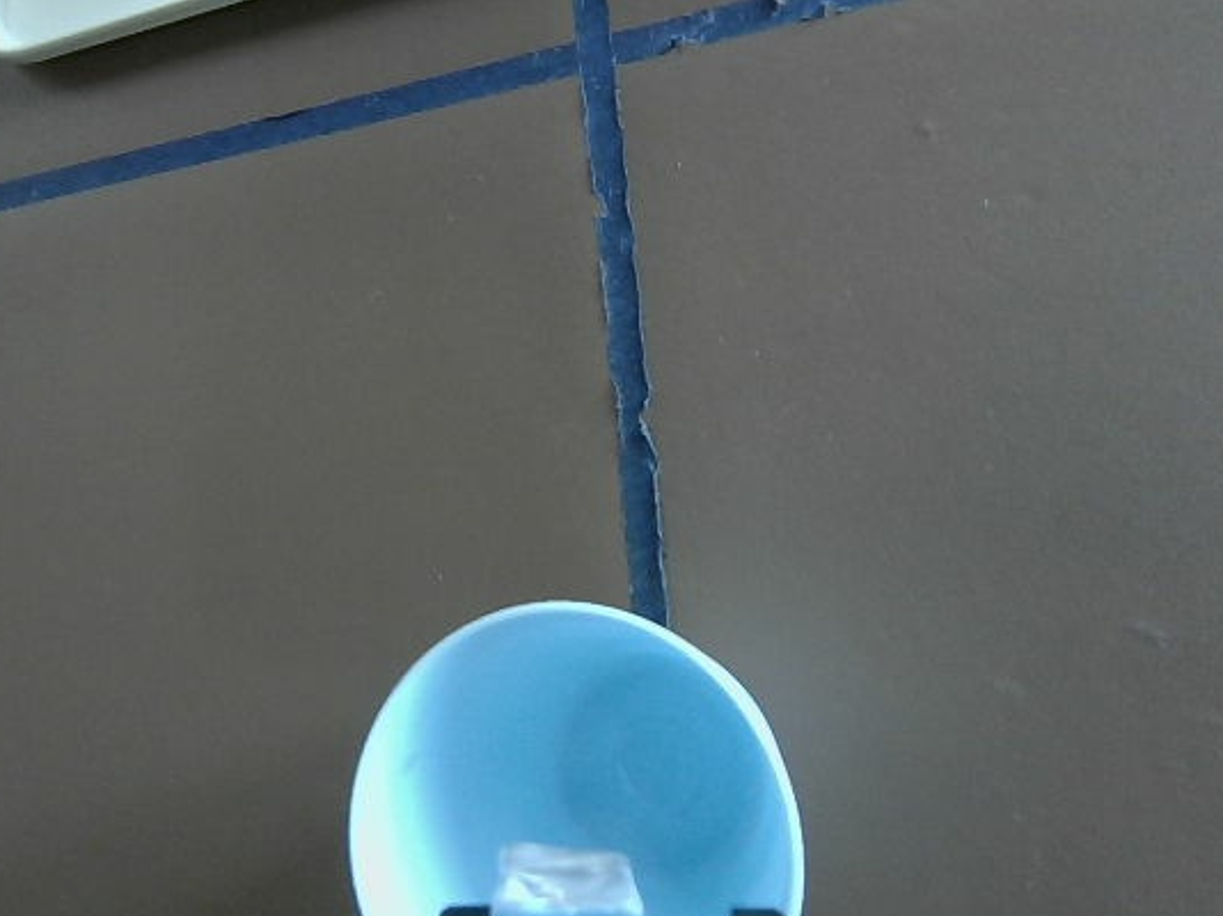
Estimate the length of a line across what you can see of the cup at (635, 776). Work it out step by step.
Actual span ≈ 7.5 cm
Edge pixels: (356, 776), (786, 776)
Span in the image = 786 - 356 = 430 px
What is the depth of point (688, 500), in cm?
26.1
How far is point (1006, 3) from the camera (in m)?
0.259
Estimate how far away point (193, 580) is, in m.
0.300
